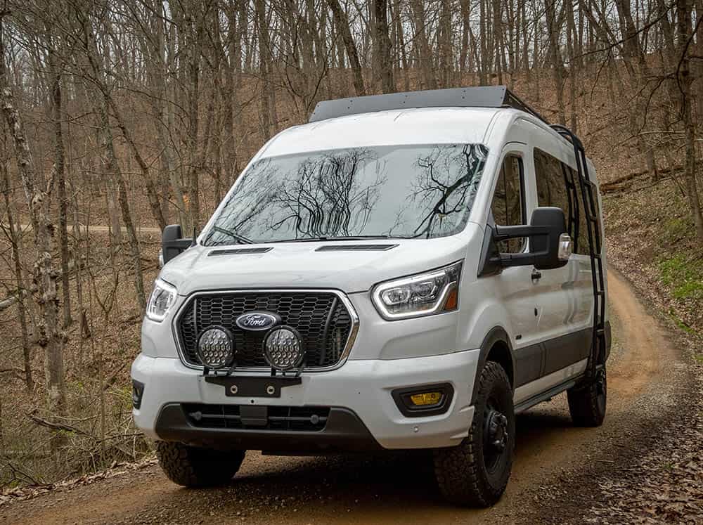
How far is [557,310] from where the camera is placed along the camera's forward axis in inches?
270

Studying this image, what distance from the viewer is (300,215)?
18.7ft

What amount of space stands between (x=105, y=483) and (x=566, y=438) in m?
4.18

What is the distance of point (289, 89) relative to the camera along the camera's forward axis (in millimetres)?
20516

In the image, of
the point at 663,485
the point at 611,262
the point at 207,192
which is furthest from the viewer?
the point at 207,192

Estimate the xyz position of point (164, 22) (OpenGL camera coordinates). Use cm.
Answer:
(-472, 609, -2106)

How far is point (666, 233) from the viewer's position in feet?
84.5

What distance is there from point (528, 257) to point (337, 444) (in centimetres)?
180

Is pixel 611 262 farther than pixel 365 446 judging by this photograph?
Yes

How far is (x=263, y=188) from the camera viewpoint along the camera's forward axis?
6102 millimetres

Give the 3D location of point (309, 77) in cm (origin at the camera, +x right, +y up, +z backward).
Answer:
(-155, 685, -3084)

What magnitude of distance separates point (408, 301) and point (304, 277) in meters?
0.60

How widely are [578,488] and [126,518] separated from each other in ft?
10.0

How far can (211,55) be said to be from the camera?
20.1 meters

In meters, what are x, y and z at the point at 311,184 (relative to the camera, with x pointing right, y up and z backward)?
(-0.28, 0.55, -5.91)

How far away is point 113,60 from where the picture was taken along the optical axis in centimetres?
2391

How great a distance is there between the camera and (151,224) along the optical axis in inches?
1586

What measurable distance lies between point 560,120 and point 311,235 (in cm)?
3237

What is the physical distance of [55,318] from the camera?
13828mm

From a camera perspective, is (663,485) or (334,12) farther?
(334,12)

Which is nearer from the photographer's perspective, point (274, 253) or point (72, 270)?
point (274, 253)

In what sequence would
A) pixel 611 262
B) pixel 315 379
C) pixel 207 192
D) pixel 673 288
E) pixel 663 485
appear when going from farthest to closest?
pixel 207 192 → pixel 611 262 → pixel 673 288 → pixel 663 485 → pixel 315 379

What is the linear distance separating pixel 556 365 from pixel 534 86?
4734cm
